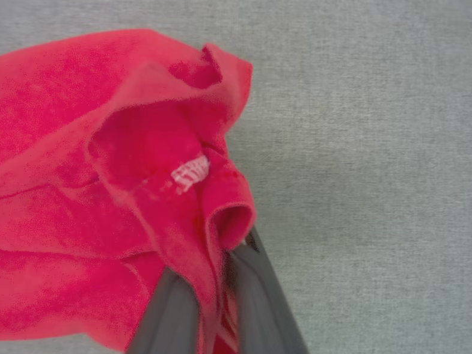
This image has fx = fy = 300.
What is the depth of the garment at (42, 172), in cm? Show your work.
Real size ≈ 15.1 cm
Opposite edges: (42, 44), (42, 336)
Size in pixels = 336 − 44 = 292 px
Distance = focal length × real size / size in pixels = 300 × 15.1 / 292 = 15.5 cm
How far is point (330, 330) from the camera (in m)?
0.155
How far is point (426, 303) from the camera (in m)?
0.156
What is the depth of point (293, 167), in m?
0.160
